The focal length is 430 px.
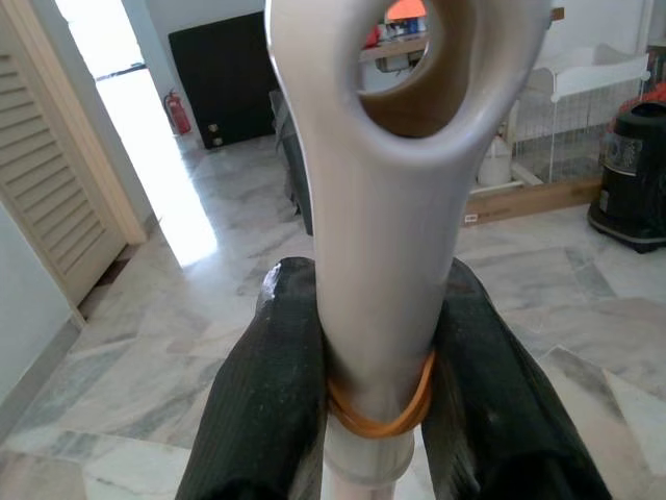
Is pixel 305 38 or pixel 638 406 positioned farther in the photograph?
pixel 638 406

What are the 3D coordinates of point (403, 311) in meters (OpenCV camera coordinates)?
(0.010, 0.009, 0.062)

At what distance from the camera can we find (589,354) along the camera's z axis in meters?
1.05

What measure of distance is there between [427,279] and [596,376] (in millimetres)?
1150

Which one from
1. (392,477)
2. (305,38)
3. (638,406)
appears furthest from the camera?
(638,406)

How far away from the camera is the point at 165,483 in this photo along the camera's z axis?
0.96m

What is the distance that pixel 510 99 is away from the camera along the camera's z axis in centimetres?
6.6

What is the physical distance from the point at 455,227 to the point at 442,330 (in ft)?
0.07

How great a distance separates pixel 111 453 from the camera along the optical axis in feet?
3.47

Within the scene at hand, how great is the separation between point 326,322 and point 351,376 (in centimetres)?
1.1

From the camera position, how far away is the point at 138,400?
1202 millimetres

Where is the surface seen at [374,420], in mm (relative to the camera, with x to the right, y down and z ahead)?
(7, 31, 76)

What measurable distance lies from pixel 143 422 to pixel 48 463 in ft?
0.77

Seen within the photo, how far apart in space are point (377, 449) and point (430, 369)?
27 millimetres

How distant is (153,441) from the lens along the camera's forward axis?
3.510 feet

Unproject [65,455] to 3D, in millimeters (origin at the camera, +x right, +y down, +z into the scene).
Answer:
(-699, 533, 1083)

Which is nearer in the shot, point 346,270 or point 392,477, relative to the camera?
point 346,270

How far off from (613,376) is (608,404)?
0.08m

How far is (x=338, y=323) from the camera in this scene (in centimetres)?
6.5

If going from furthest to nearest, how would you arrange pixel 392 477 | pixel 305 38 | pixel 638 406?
1. pixel 638 406
2. pixel 392 477
3. pixel 305 38

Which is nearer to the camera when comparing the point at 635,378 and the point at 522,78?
the point at 522,78

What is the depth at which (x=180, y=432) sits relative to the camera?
107.6 cm

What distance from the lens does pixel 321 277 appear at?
2.54 inches
